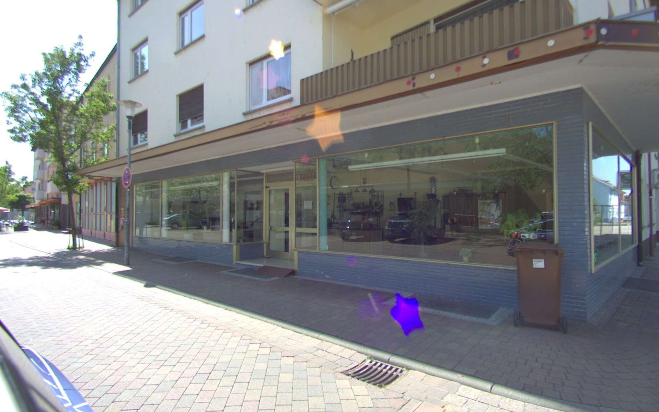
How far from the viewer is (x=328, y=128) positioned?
7127 millimetres

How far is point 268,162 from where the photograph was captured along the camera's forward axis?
8.79 metres

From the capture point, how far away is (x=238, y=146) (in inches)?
348

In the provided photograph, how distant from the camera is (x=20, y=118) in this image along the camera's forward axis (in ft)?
45.6

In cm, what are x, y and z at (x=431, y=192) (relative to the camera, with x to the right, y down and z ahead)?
(350, -41, 1116)

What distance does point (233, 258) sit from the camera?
976 cm

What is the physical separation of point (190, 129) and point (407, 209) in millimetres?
7390

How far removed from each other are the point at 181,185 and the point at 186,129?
11.6 ft

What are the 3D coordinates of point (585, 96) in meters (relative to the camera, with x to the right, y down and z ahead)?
(3.53, -1.41, 4.63)

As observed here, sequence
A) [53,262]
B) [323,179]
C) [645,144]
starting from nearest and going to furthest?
[323,179] < [645,144] < [53,262]

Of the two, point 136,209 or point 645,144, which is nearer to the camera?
point 645,144

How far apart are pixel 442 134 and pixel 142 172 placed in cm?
1210

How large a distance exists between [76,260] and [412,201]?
36.3ft

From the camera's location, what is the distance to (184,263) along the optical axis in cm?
1026

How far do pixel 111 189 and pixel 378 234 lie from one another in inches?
623

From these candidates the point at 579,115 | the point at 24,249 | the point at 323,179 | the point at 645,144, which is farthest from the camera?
the point at 24,249

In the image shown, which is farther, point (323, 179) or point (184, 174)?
point (184, 174)

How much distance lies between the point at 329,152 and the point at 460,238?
493 centimetres

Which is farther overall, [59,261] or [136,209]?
[136,209]

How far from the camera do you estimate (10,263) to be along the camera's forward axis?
10.5 metres

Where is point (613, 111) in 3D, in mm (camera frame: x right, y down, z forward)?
(4993, -1573, 5911)

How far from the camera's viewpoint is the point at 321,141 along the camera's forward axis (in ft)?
24.9

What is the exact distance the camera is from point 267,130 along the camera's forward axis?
698 cm
